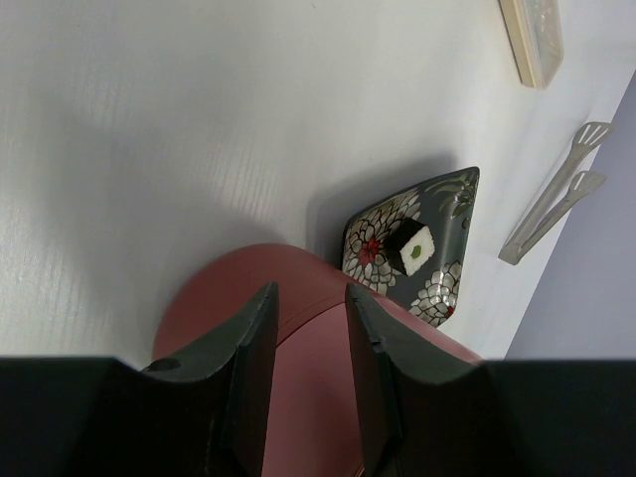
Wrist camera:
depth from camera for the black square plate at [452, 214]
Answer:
around 40.2 cm
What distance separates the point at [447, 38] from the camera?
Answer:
around 32.2 cm
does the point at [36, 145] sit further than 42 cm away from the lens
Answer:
no
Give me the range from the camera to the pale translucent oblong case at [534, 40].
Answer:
around 37.6 cm
